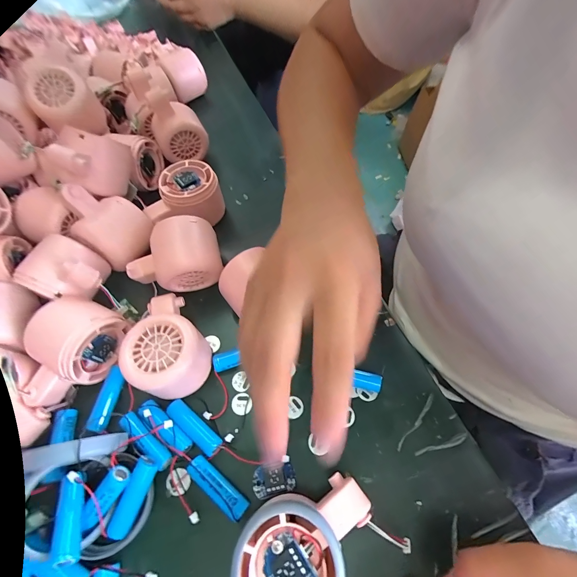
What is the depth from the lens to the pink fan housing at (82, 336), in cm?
23.8
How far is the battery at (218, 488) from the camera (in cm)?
20.7
